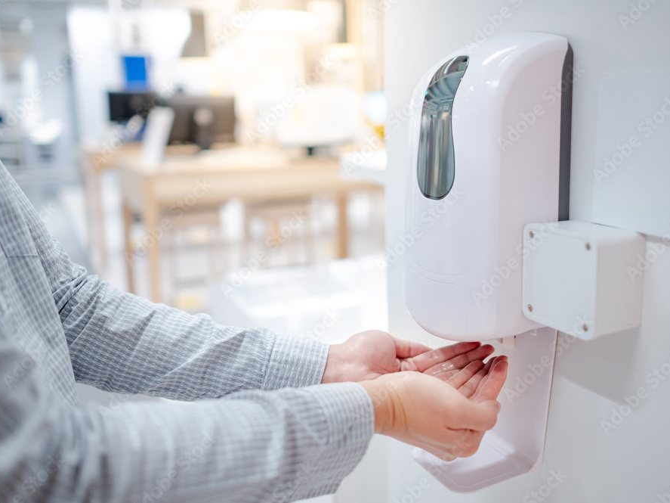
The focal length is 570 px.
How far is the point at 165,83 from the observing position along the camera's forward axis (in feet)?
22.2

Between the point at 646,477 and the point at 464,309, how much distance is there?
0.23m

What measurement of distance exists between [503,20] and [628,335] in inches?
13.8

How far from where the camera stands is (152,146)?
3273mm

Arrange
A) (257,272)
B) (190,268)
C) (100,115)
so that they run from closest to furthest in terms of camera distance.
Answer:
(257,272) → (190,268) → (100,115)

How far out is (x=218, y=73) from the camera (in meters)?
5.89

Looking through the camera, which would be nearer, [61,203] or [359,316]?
[359,316]

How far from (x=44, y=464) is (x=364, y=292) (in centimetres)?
97

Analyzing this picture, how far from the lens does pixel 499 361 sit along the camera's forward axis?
2.09 feet

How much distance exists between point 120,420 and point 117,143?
4.75 m

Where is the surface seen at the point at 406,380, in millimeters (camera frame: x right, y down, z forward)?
(73, 132, 591)

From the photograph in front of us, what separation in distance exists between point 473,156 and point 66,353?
47cm

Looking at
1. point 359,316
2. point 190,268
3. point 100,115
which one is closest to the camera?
point 359,316

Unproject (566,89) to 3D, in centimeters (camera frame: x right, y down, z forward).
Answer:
(22, -16, 55)

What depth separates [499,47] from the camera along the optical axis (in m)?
0.55

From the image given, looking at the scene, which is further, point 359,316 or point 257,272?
point 257,272

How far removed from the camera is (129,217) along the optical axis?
12.4ft

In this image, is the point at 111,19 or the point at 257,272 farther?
the point at 111,19

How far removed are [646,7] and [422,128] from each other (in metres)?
0.22

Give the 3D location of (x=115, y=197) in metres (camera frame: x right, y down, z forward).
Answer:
(-2.77, -0.68, 7.24)

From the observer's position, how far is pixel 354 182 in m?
3.39

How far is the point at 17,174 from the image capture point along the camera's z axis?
8506mm

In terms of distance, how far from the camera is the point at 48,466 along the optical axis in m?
0.44
